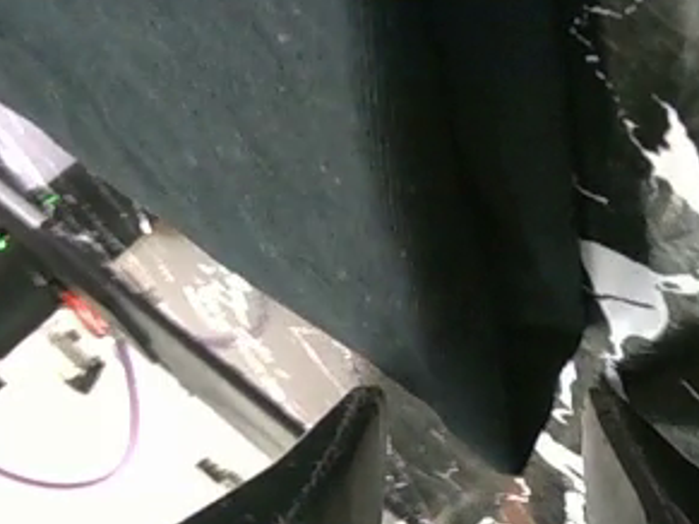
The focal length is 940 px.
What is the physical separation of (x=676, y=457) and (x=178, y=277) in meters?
0.267

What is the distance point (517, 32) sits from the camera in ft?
0.284

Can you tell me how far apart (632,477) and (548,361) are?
0.030m

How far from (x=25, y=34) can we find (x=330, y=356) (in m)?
0.135

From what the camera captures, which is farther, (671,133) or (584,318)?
(584,318)

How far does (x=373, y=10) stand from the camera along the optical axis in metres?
0.084

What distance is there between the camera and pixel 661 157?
0.090 metres

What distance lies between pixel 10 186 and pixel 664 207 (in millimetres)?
471

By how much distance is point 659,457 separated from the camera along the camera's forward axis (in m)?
0.106

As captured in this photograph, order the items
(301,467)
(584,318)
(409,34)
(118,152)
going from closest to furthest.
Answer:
(409,34)
(301,467)
(584,318)
(118,152)

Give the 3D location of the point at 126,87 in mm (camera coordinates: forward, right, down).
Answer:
(146, -32, -26)

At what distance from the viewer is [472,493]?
273 millimetres

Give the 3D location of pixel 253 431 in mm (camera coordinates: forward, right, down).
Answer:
(540, -52, 95)

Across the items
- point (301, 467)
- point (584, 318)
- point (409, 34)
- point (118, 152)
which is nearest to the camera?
point (409, 34)

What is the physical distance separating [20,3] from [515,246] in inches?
3.80

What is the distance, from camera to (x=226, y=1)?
10.3cm

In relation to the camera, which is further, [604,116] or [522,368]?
[522,368]

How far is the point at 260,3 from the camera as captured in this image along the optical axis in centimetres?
9.7

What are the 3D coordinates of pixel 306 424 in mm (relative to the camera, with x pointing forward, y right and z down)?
(404, -17, 69)

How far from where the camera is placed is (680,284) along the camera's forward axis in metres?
0.105

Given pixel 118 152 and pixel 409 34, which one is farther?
pixel 118 152

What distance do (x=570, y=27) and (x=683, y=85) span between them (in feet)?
0.041

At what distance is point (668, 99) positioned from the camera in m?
0.084
